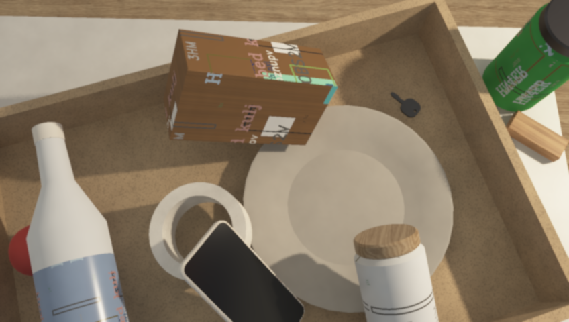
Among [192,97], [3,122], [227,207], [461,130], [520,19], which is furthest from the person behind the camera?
[520,19]

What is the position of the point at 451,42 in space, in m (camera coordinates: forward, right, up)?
(0.577, 0.205, 0.145)

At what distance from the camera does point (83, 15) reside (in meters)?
1.68

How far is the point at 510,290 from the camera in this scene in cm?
55.6

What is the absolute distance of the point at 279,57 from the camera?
500 millimetres

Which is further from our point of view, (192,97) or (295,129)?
(295,129)

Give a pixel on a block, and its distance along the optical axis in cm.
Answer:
(536, 136), 60.0 cm

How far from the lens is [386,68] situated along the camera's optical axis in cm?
63.7

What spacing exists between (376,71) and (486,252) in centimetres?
26.9

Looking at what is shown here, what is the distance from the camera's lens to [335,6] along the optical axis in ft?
5.63

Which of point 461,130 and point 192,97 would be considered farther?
point 461,130

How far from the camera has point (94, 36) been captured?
64.3cm

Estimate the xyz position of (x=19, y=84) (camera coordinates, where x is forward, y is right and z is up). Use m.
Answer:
(0.619, -0.349, 0.101)

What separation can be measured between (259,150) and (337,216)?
12.4 centimetres

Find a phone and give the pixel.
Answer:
(237, 280)

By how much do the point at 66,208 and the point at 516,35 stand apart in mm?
532

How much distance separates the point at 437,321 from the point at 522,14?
1608 millimetres

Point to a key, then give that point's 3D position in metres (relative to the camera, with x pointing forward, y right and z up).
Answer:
[407,106], at (0.618, 0.162, 0.072)

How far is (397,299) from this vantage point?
449mm

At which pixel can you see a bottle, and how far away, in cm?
(70, 243), 44.7 cm

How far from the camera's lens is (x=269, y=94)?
0.49m
